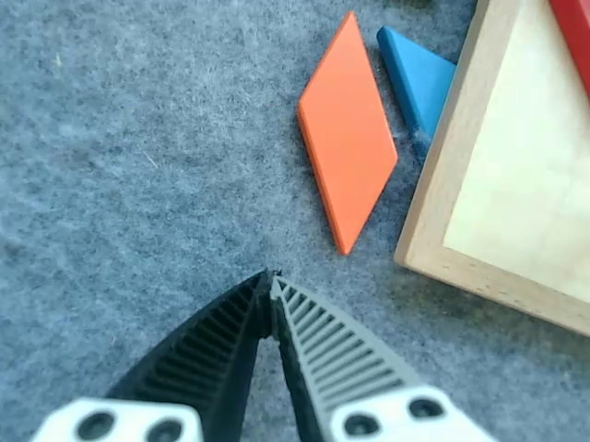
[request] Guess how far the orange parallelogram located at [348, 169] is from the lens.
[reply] 0.126 metres
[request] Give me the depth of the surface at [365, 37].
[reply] 0.136 metres
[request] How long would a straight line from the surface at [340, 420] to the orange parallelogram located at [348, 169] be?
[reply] 0.075 metres
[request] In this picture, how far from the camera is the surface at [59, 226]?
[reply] 0.125 metres
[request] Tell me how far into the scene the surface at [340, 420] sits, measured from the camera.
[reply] 0.070 metres
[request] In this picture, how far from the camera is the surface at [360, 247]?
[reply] 0.134 metres
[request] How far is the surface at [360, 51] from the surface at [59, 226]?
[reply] 0.105 metres
